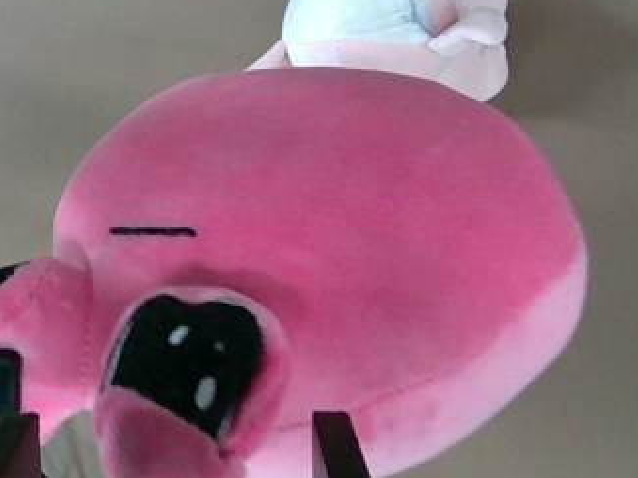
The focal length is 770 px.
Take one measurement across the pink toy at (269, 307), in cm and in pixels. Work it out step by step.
True span: about 13.4 cm
Endpoints: (109, 132), (412, 463)
Apparent span = sqrt((412 - 109)^2 + (463 - 132)^2) = 449 px
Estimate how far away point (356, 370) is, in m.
0.201
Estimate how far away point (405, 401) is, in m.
0.204
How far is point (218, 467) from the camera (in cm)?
15.7
